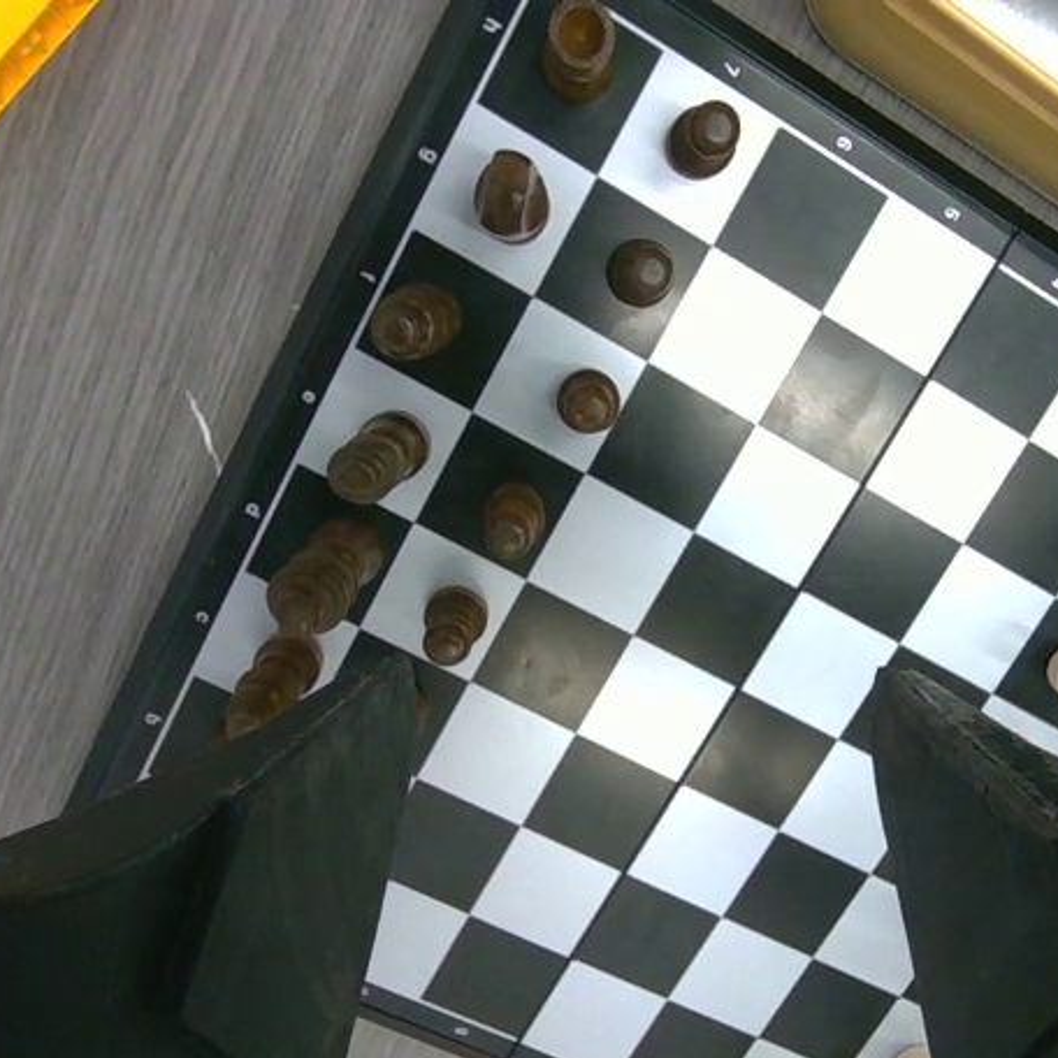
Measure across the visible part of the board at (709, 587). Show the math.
True span: about 27.8 cm
Endpoints: (413, 1031), (980, 185)
Span in pixels = sqrt((980 - 413)^2 + (1031 - 185)^2) = 1018 px
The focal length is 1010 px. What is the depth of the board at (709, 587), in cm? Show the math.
Depth = focal length * true span / span in pixels = 1010 * 27.8 / 1018 = 27.6 cm
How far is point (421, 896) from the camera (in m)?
0.280
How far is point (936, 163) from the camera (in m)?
0.242
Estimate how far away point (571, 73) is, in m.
0.213
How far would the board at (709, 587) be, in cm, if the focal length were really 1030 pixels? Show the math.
Depth = focal length * true span / span in pixels = 1030 * 27.8 / 1018 = 28.1 cm
